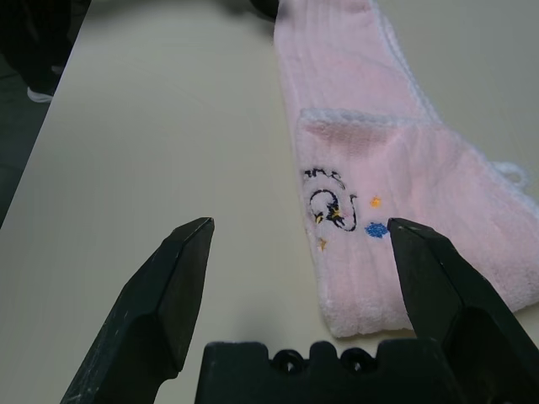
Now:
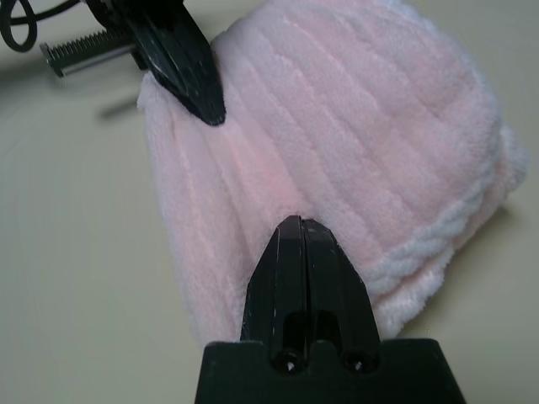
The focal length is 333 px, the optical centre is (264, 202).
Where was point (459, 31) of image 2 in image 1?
[490, 82]
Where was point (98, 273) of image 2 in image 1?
[226, 179]
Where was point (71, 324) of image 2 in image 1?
[210, 201]
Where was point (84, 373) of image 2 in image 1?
[219, 226]
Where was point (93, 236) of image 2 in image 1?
[222, 158]
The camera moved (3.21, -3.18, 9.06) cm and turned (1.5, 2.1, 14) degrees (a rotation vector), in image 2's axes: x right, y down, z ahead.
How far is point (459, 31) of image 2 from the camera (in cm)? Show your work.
In image 1: (490, 82)
Lens distortion: small
Corrected for the turn = (490, 82) rotated by (-1.5, -2.1, -14) degrees = (437, 46)
Parallax in x = 437 - 459 = -22 px
Pixels from centre = 437 - 264 = 173 px
Depth = (focal length × move right - pixels from centre × move ahead) / parallax = (333 × 3.21 - 173 × 9.06) / (-22) = (1068.93 - 1567.38) / (-22) = -498.45 / (-22) = 22.7 cm
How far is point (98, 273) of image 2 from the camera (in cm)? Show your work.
In image 1: (226, 179)
Lens distortion: small
Corrected for the turn = (226, 179) rotated by (-1.5, -2.1, -14) degrees = (210, 199)
Parallax in x = 210 - 98 = 112 px
Pixels from centre = 210 - 264 = -54 px
Depth = (focal length × move right - pixels from centre × move ahead) / parallax = (333 × 3.21 - (-54) × 9.06) / 112 = (1068.93 - (-489.24)) / 112 = 1558.17 / 112 = 13.9 cm
